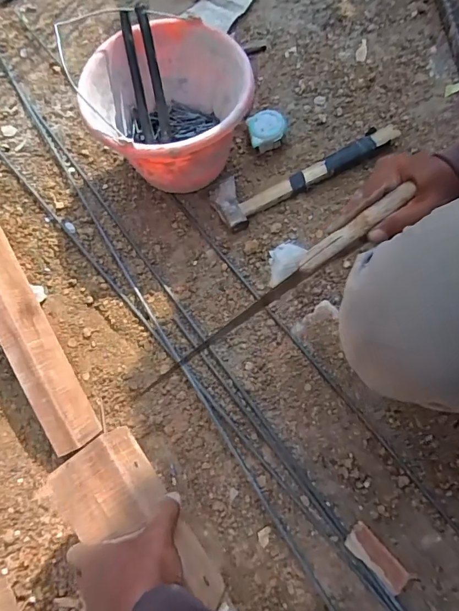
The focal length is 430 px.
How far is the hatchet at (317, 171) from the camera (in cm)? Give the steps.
Edge pixels: (222, 219), (392, 124)
Real size ≈ 32.6 cm
Size in pixels = √((392 - 222)² + (219 - 124)²) = 195 px
Depth = focal length · real size / size in pixels = 430 · 32.6 / 195 = 71.9 cm
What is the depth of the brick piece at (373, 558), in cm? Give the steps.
Edge pixels: (351, 530), (405, 587)
Real size ≈ 9.8 cm
Size in pixels = √((405 - 351)² + (587 - 530)²) = 79 px
Depth = focal length · real size / size in pixels = 430 · 9.8 / 79 = 53.3 cm
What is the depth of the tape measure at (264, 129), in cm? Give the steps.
Edge pixels: (266, 109), (266, 151)
Real size ≈ 7.3 cm
Size in pixels = 151 - 109 = 42 px
Depth = focal length · real size / size in pixels = 430 · 7.3 / 42 = 74.7 cm
